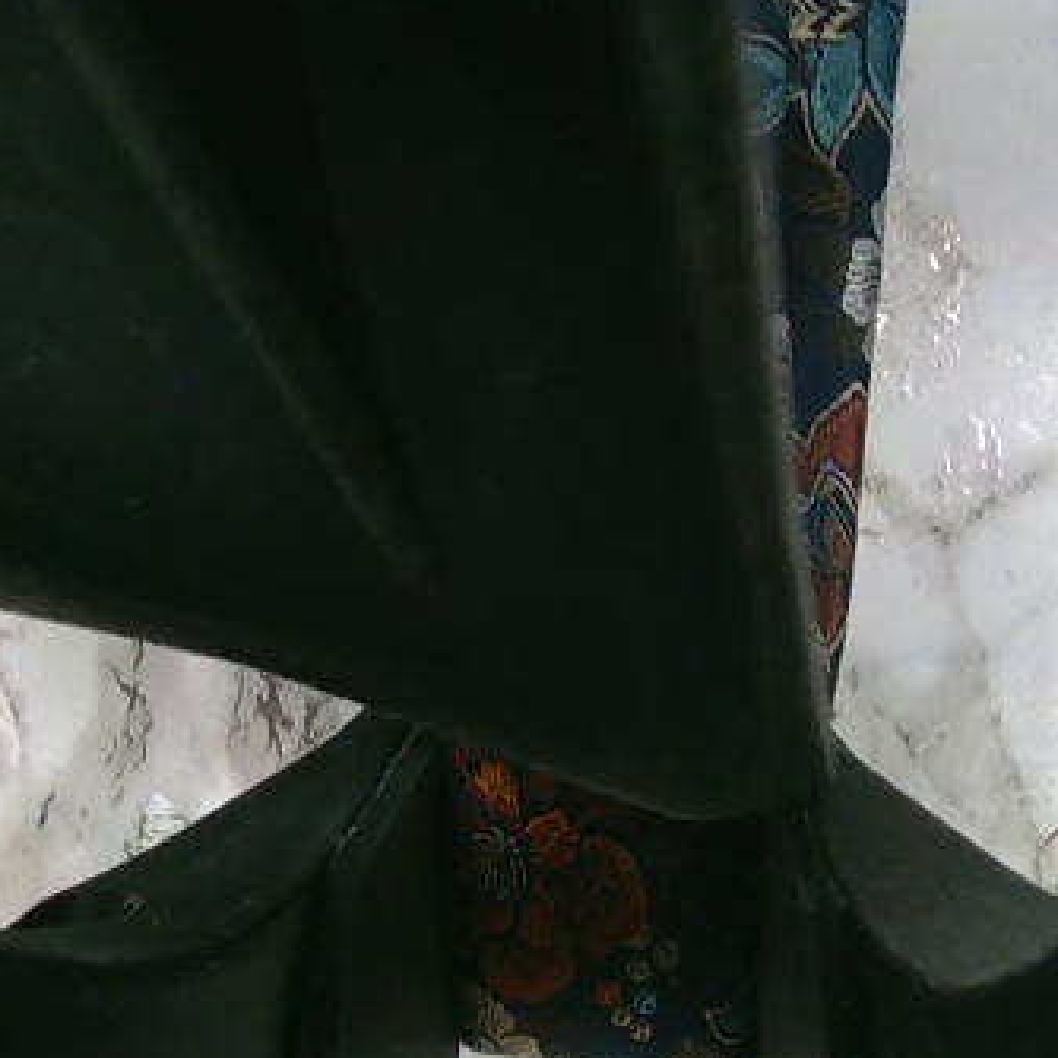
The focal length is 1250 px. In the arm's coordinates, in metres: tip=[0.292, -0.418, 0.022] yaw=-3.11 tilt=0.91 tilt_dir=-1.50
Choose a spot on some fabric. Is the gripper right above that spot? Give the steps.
Fabric: pixel (609, 913)
Where the gripper would land: (611, 690)
Error right in the image ≈ 0.002 m
Error up in the image ≈ -0.019 m
Image right, in the arm's axes = (cos(yaw), sin(yaw)) = (cos(-3.11), sin(-3.11)) = (-1.000, -0.032)
Image up, in the arm's axes = (-sin(yaw), cos(yaw)) = (0.032, -1.000)
Move = error right · image right + error up · image up = 0.002 · (-1.000, -0.032) + (-0.019) · (0.032, -1.000) = (-0.003, 0.019) m
Goal = tip + move = (0.292, -0.418) + (-0.003, 0.019) = (0.289, -0.399) m
Length of the move = √((-0.003)² + 0.019²) = 0.019 m
Lined up (within 0.02 m)? 0.019 < 0.02, so yes
